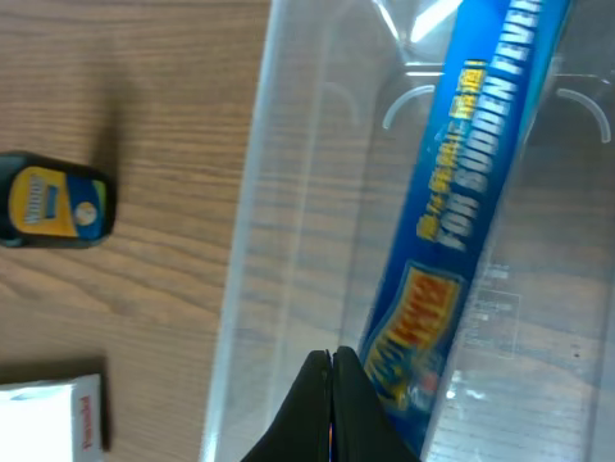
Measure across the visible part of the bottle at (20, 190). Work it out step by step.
Physical span: about 4.9 cm
Edges: (20, 152), (20, 245)
Span in pixels = 245 - 152 = 93 px
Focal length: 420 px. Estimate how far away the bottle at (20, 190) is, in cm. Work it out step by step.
Distance from the camera = focal length * physical span / span in pixels = 420 * 4.9 / 93 = 22.1 cm
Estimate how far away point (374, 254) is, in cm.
21.1
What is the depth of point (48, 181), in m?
0.224
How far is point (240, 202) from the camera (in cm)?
23.8
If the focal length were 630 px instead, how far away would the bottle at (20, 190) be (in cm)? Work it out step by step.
Distance from the camera = focal length * physical span / span in pixels = 630 * 4.9 / 93 = 33.2 cm
